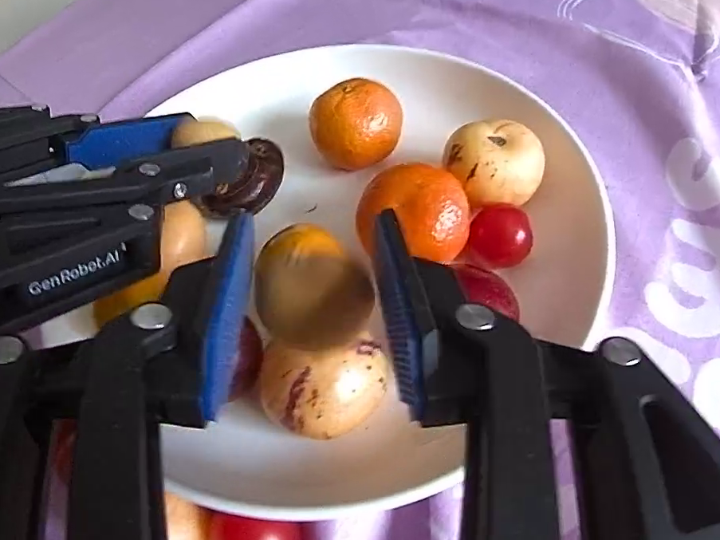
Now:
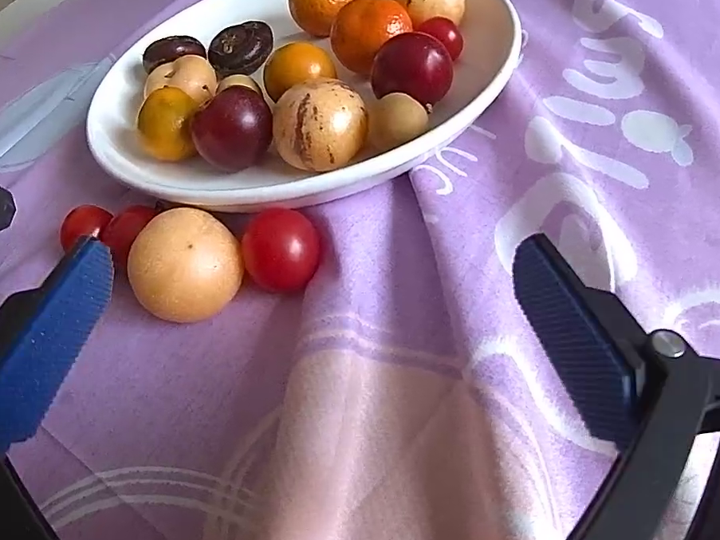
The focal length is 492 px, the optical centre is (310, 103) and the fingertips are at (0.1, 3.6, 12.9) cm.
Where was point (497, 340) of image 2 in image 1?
out of view
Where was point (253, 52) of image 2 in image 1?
[255, 193]
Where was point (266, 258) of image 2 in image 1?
out of view
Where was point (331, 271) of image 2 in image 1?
out of view
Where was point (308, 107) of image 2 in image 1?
[305, 387]
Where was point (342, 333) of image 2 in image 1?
out of view
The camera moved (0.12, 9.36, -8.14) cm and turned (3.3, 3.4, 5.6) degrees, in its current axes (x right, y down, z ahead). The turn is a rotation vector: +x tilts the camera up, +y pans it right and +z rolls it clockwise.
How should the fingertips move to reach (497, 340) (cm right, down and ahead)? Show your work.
Same point in image 1: out of view, so can't triangulate
Estimated depth: about 12.9 cm
Right of the camera: about 5.7 cm
Down from the camera: about 7.2 cm
Offset = (right, down, depth) - fingertips = (5.7, 7.2, 12.9) - (0.1, 3.6, 12.9) = (5.6, 3.6, 0.0) cm
Would the fingertips close on that exact spot? no
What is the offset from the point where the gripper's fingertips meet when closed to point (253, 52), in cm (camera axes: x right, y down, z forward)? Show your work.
Same point in image 1: (255, 193)
Lens distortion: small
Without the rotation = (255, 193) rotated by (-3.3, -3.4, -5.6) degrees = (235, 230)
Shift in y = 230 - 52 = 178 px
Pixels from centre = 230 - 103 = 127 px
Depth = (focal length * move down - pixels from centre * move ahead) / shift = (492 * 9.36 - 127 * (-8.14)) / 178 = (4605.12 - (-1033.78)) / 178 = 5638.9 / 178 = 31.7 cm
Right of the camera = (x - centre x) * depth / focal length = (253 - 310) * 31.7 / 492 = -3.7 cm
Down from the camera = (y - centre y) * depth / focal length = (52 - 103) * 31.7 / 492 = -3.3 cm
Offset = (right, down, depth) - fingertips = (-3.7, -3.3, 31.7) - (0.1, 3.6, 12.9) = (-3.8, -6.9, 18.8) cm
Would the fingertips close on that exact spot? no
